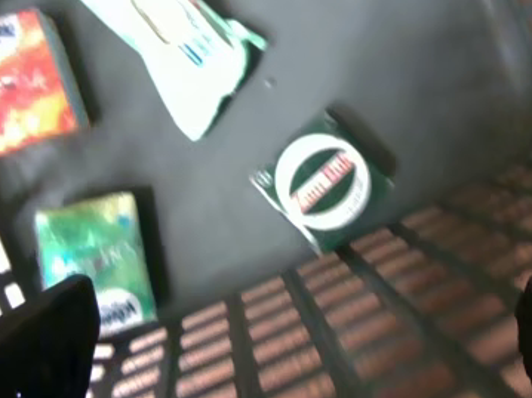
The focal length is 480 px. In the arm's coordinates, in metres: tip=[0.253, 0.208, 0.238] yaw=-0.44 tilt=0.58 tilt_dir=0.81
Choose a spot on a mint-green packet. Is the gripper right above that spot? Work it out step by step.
Mint-green packet: pixel (88, 231)
Going straight down, the gripper lands at: (235, 215)
Error right in the image: about -0.081 m
Error up in the image: about -0.006 m
Image right, in the arm's axes = (cos(yaw), sin(yaw)) = (cos(-0.44), sin(-0.44)) = (0.905, -0.426)
Image up, in the arm's axes = (-sin(yaw), cos(yaw)) = (0.426, 0.905)
Move = error right * image right + error up * image up = -0.081 * (0.905, -0.426) + (-0.006) * (0.426, 0.905) = (-0.076, 0.029) m
Goal = tip + move = (0.253, 0.208) + (-0.076, 0.029) = (0.177, 0.237) m
Length of the move = sqrt((-0.076)^2 + 0.029^2) = 0.081 m
Lined up (within 0.02 m)? 0.081 >= 0.02, so no
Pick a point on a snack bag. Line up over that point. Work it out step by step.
Snack bag: pixel (6, 58)
Going straight down, the gripper lands at: (235, 215)
Error right in the image: about -0.129 m
Error up in the image: about 0.088 m
Image right, in the arm's axes = (cos(yaw), sin(yaw)) = (cos(-0.44), sin(-0.44)) = (0.905, -0.426)
Image up, in the arm's axes = (-sin(yaw), cos(yaw)) = (0.426, 0.905)
Move = error right * image right + error up * image up = -0.129 * (0.905, -0.426) + 0.088 * (0.426, 0.905) = (-0.079, 0.135) m
Goal = tip + move = (0.253, 0.208) + (-0.079, 0.135) = (0.174, 0.343) m
Length of the move = sqrt((-0.079)^2 + 0.135^2) = 0.156 m
Lined up already (within 0.02 m)? 0.156 >= 0.02, so no
